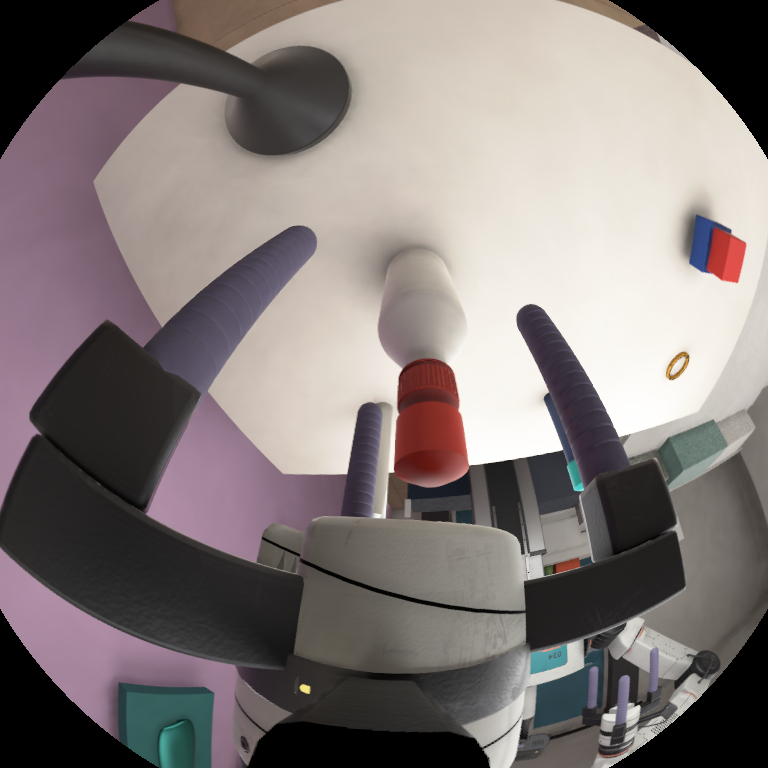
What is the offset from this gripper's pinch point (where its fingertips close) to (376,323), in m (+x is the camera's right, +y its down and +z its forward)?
(-0.017, -0.028, 0.115)

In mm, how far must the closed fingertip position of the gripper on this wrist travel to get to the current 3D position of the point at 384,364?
150

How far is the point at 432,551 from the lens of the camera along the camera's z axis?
3.5 cm

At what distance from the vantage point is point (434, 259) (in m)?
0.180

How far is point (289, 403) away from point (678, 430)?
165.0cm

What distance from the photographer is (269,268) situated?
6.7 centimetres

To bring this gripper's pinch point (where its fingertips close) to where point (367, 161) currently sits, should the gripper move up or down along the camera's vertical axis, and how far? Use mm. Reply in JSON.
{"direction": "up", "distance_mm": 135}

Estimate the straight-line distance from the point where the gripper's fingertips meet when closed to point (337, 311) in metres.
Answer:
0.127

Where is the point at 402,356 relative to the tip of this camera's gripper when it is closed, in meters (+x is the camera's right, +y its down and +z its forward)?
(-0.001, 0.016, -0.009)

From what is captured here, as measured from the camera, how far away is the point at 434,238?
7.54 inches

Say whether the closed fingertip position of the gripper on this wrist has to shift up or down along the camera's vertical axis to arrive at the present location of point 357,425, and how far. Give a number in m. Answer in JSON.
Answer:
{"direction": "down", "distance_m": 0.055}

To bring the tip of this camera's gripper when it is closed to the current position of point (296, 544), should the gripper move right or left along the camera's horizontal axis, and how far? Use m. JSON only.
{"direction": "left", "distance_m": 0.031}

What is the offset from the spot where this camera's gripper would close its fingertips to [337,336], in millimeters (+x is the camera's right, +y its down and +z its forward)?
(-57, -18, 128)

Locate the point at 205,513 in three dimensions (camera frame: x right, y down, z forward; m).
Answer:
(-0.502, 0.364, 0.577)

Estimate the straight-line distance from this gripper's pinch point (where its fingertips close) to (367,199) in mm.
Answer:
120

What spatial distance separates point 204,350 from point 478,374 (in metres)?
0.281

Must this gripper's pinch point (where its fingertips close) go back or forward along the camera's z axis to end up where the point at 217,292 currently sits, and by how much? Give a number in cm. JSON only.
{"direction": "back", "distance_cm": 8.7}

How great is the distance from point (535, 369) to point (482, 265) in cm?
14.3

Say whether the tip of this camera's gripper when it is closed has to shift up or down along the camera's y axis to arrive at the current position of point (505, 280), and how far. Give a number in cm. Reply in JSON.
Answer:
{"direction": "up", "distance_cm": 6.2}

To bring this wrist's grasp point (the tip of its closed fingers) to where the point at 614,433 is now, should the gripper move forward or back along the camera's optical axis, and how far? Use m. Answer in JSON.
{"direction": "back", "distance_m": 0.078}
